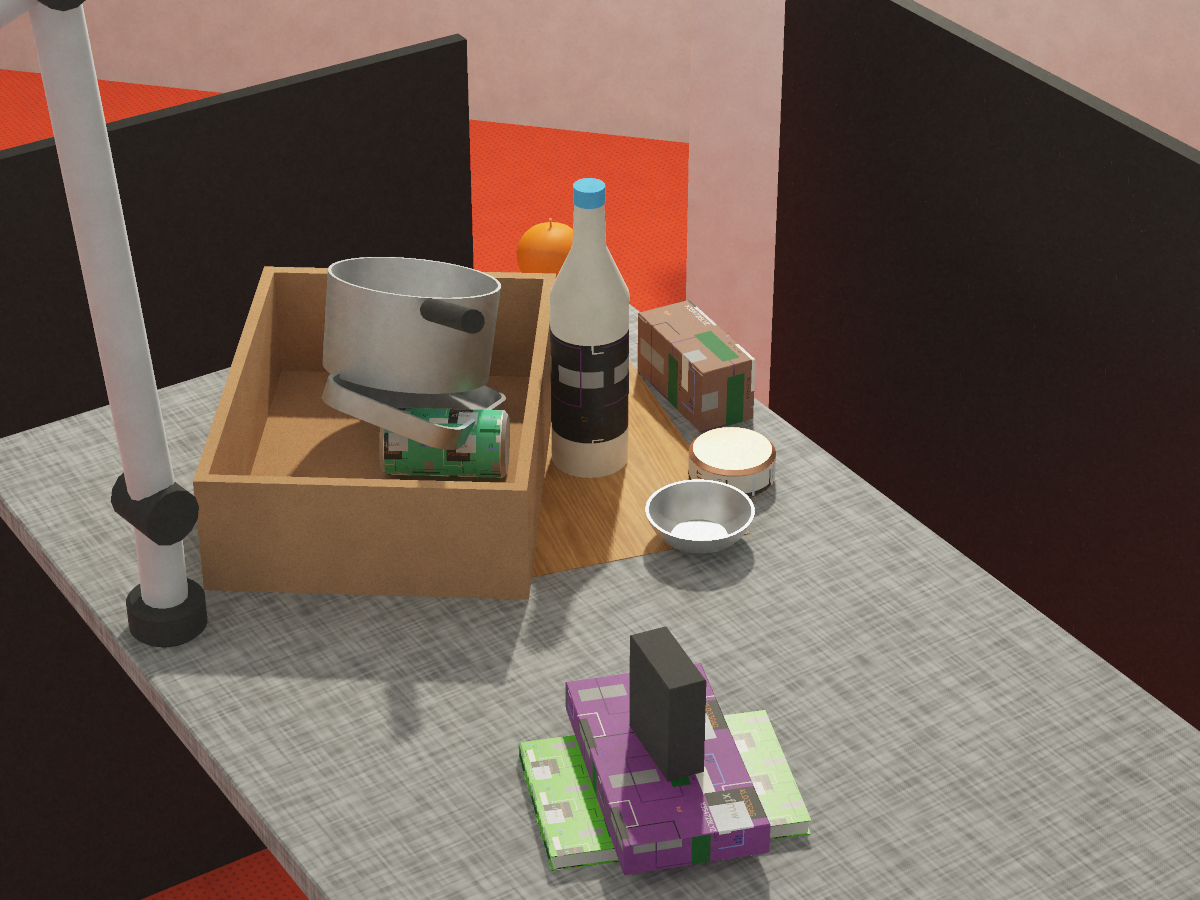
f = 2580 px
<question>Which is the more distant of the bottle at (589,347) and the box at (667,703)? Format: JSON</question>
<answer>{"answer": "bottle"}</answer>
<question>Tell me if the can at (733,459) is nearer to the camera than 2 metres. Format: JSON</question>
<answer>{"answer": false}</answer>
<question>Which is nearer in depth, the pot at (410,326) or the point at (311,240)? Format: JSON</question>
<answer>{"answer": "pot at (410,326)"}</answer>
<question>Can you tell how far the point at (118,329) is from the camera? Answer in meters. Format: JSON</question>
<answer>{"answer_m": 2.13}</answer>
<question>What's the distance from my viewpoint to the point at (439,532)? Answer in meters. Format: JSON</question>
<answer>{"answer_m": 2.33}</answer>
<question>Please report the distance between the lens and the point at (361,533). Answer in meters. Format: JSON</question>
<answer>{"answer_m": 2.33}</answer>
